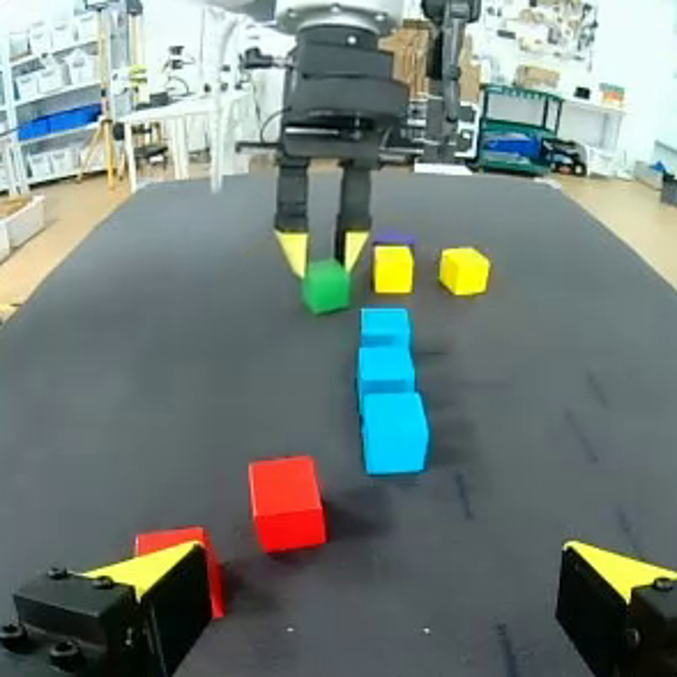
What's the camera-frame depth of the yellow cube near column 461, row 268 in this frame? 396 mm
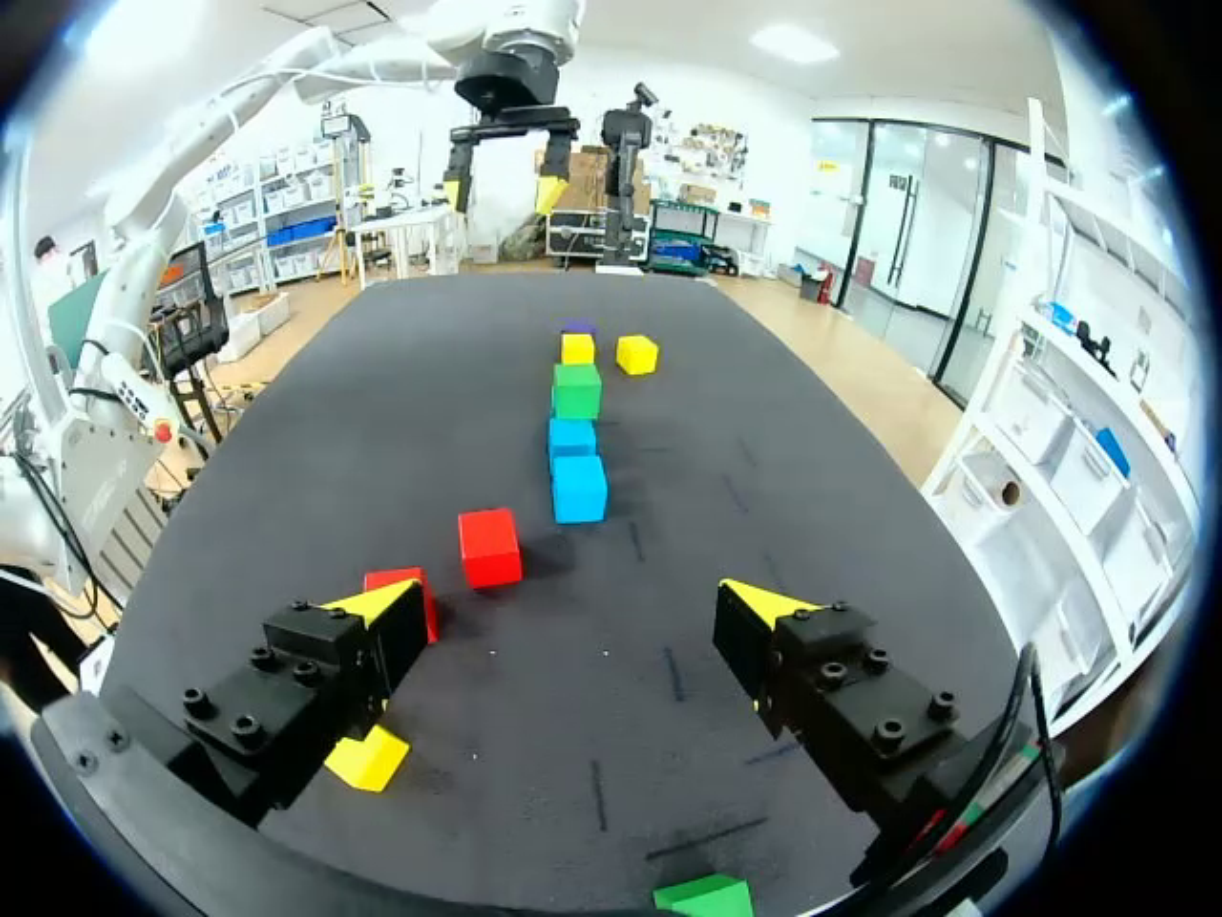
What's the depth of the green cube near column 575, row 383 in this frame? 273 mm
